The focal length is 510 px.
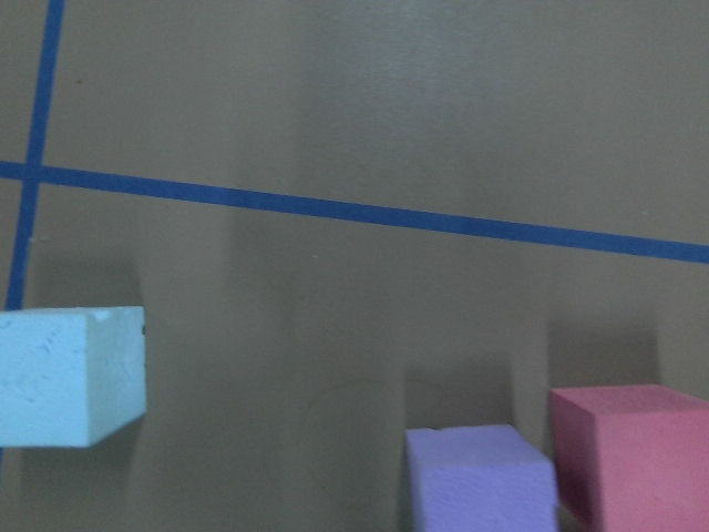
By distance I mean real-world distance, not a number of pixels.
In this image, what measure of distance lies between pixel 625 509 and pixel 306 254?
194 mm

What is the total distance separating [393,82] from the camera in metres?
0.293

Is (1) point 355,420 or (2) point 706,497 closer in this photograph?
(2) point 706,497

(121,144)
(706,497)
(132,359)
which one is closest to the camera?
(706,497)

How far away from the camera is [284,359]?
0.939ft

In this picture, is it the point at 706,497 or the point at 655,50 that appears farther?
the point at 655,50

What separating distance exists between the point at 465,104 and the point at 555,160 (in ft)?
0.195

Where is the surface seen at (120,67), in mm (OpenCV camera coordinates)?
(-135, -115, 297)

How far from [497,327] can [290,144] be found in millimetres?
155

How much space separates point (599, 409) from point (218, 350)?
0.196 m

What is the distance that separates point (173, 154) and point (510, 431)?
240mm

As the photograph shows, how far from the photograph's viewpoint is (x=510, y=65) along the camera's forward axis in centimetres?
29.2

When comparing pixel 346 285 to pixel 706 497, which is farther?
pixel 346 285

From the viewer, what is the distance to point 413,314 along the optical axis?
28.6cm

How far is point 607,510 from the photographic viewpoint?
0.220m

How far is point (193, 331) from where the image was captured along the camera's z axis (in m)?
0.288

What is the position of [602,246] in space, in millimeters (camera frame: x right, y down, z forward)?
(138, -11, 285)

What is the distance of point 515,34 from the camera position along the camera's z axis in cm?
29.3

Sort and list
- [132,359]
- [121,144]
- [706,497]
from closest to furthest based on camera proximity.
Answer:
[706,497], [132,359], [121,144]

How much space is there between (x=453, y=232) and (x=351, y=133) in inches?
3.17

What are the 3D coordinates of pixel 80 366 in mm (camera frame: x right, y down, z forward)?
(-122, 45, 229)

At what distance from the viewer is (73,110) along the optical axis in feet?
0.973

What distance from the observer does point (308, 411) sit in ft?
0.932
